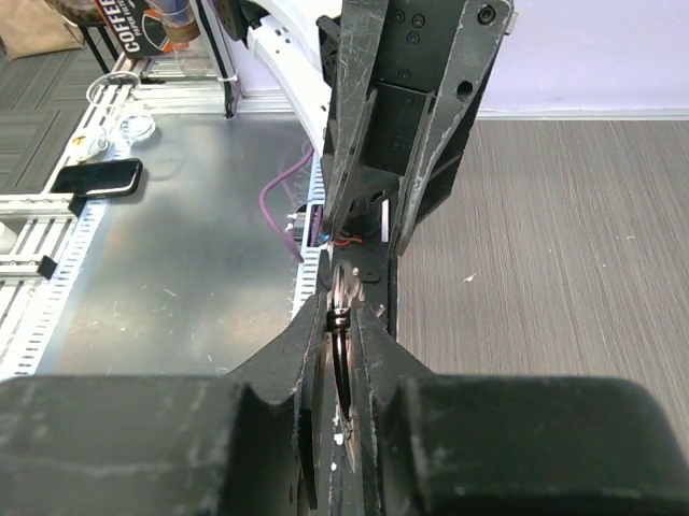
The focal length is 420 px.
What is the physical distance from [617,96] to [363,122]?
2.487 feet

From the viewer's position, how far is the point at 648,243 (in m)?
0.593

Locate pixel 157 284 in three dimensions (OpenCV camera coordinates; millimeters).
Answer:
(-272, 39, 607)

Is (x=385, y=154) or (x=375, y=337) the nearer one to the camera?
(x=375, y=337)

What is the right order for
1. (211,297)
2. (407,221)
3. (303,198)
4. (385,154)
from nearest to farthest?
1. (407,221)
2. (385,154)
3. (211,297)
4. (303,198)

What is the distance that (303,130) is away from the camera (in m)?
0.749

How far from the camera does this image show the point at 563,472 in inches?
1.19

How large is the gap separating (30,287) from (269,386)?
70.9cm

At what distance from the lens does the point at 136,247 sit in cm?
64.4

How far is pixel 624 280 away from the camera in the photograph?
0.566 meters

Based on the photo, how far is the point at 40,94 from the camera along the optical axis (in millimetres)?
2119

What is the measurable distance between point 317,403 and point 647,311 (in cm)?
59.4

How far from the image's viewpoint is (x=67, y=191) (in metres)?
0.700

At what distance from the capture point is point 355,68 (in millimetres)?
196

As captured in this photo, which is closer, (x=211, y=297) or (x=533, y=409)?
(x=533, y=409)

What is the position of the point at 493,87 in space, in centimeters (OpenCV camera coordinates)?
(26.5, -30.5, 75.2)

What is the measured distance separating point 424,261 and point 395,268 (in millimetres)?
43
